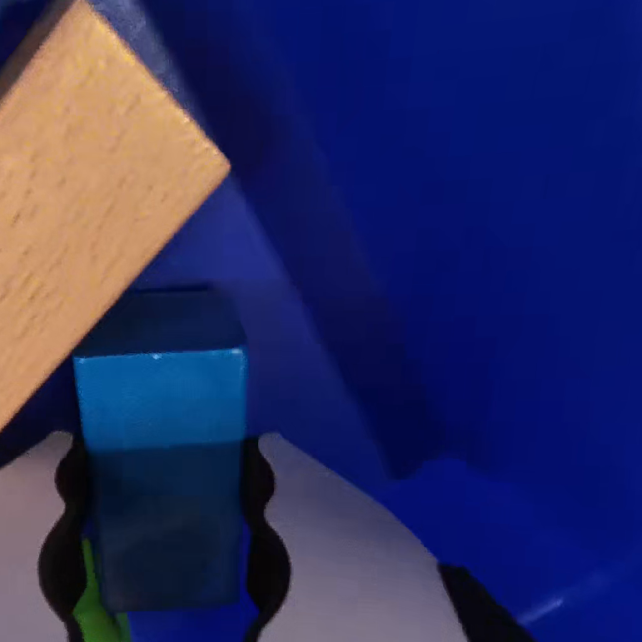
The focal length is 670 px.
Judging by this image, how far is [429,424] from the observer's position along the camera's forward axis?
0.593ft

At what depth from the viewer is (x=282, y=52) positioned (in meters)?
0.128

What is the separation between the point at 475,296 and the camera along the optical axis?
0.121 meters

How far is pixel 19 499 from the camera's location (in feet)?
0.308

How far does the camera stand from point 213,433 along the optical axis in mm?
120
